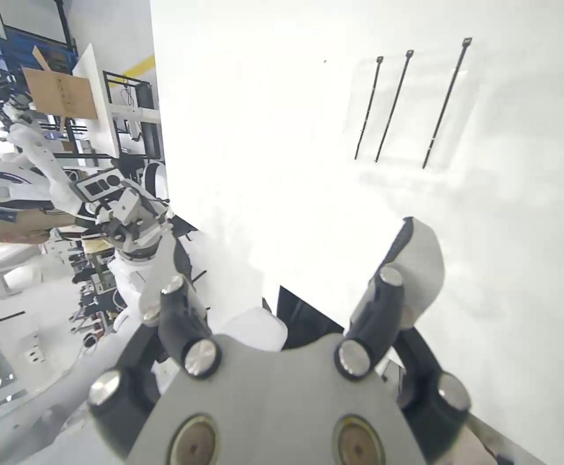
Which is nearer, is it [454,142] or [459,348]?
[454,142]

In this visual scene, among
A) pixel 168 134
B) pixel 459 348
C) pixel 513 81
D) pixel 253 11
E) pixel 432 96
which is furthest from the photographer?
pixel 168 134

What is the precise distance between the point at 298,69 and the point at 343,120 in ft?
0.33

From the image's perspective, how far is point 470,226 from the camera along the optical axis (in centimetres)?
19.7

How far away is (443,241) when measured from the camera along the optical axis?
21.4 centimetres

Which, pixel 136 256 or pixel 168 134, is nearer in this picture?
pixel 136 256

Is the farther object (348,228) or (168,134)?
(168,134)

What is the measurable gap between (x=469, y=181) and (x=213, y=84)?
452mm

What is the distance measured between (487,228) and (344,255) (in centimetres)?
15.4

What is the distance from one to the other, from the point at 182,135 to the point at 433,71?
544mm

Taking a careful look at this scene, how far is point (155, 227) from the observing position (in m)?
0.31

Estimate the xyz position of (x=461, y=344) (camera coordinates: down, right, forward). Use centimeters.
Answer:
(13.8, 19.9, 22.5)

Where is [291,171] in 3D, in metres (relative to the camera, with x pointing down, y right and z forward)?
(-0.085, 0.010, 0.324)

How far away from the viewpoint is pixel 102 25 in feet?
7.46

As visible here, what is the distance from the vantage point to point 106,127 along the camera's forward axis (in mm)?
1261

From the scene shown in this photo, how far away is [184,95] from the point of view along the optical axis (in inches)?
18.84

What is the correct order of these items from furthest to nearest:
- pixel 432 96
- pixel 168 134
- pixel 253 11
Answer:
pixel 168 134 > pixel 253 11 > pixel 432 96

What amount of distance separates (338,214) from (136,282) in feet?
1.27

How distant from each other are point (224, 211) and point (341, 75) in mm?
350

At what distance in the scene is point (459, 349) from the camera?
22.7 cm

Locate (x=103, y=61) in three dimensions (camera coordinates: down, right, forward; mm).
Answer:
(-2090, -2351, 2514)

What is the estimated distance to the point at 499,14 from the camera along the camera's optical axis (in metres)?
0.15

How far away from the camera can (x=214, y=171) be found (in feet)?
1.53
